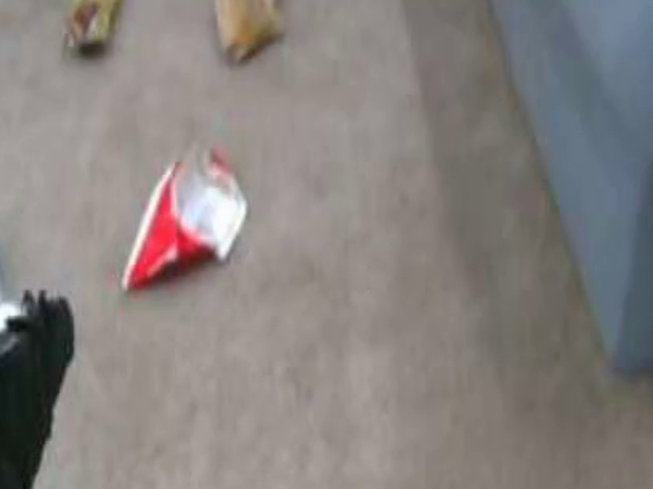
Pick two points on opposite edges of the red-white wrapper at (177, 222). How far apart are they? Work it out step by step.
Physical size ≈ 9.7 cm
Endpoints: (145, 211), (233, 242)
Apparent size = sqrt((233 - 145)^2 + (242 - 211)^2) = 93 px
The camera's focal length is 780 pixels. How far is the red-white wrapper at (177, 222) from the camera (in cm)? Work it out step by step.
Distance = focal length * physical size / apparent size = 780 * 9.7 / 93 = 81.4 cm
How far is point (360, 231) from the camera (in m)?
0.81
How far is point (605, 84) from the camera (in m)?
0.57
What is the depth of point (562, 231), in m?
0.78
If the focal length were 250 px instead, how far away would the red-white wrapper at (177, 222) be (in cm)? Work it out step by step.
Distance = focal length * physical size / apparent size = 250 * 9.7 / 93 = 26.1 cm
